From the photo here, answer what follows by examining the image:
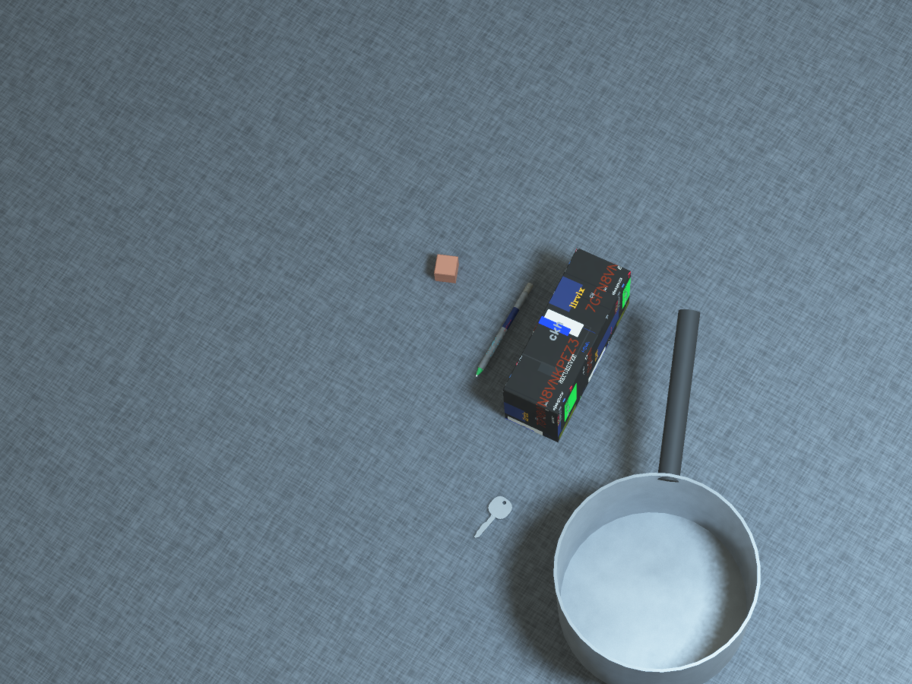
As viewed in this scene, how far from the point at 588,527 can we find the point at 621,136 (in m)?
0.46

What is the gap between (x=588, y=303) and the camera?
241.3cm

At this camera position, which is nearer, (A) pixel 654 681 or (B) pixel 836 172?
(A) pixel 654 681

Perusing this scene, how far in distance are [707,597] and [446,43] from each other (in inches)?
27.38

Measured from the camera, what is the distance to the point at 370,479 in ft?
8.03

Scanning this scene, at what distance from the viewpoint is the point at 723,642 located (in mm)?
2362

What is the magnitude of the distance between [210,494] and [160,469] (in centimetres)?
6.0

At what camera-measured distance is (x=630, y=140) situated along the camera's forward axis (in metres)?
2.58

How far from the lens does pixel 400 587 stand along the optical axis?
2403 millimetres

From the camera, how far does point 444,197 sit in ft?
8.40

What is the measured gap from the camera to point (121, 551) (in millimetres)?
2431

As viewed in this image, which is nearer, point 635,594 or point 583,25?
point 635,594

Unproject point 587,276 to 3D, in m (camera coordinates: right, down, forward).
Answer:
(0.135, -0.068, 2.424)

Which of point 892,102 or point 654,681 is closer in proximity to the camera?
point 654,681

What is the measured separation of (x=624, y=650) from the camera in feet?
7.75

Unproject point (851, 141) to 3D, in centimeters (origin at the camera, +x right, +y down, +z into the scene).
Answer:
(43.1, -21.8, 256.3)

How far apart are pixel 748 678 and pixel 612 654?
13.8 centimetres
